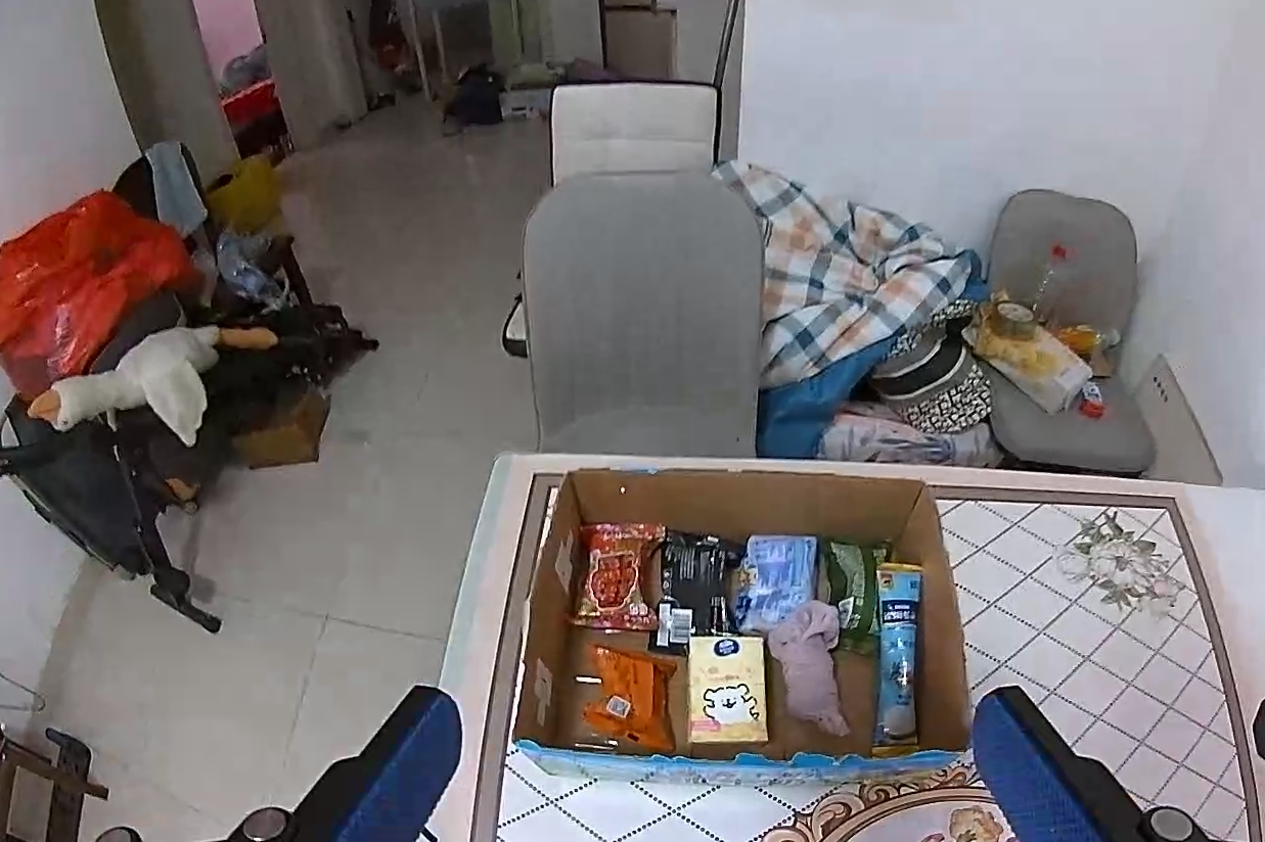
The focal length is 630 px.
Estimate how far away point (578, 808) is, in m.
0.482
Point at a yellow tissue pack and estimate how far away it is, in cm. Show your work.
Pixel: (729, 703)
Edge pixels: (688, 691), (766, 688)
Size in the image = sqrt((766 - 688)^2 + (691 - 688)^2) = 78 px
Physical size ≈ 6.4 cm
Depth = focal length * physical size / size in the image = 630 * 6.4 / 78 = 51.7 cm
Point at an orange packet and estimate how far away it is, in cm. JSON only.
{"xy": [628, 692], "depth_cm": 48.7}
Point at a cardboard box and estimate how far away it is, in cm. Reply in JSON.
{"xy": [943, 598], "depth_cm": 49.8}
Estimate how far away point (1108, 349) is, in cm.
123.8
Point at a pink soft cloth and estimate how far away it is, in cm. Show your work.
Pixel: (811, 654)
Edge pixels: (800, 605), (812, 722)
Size in the image = sqrt((812 - 800)^2 + (722 - 605)^2) = 118 px
Physical size ≈ 10.0 cm
Depth = focal length * physical size / size in the image = 630 * 10.0 / 118 = 53.4 cm
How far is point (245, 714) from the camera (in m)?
1.146
